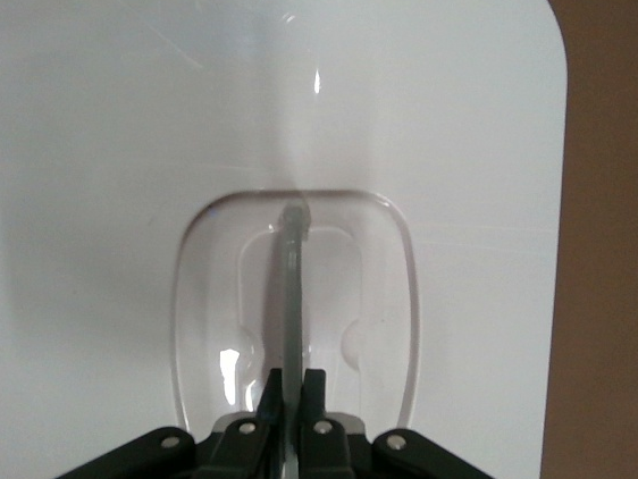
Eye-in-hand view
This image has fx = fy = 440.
* **camera-to-pixel (265, 22) distance:** 15 cm
* **closer to viewer pixel (522, 343) vs pixel (91, 123):** pixel (91, 123)
* **depth to pixel (240, 475):** 9 cm
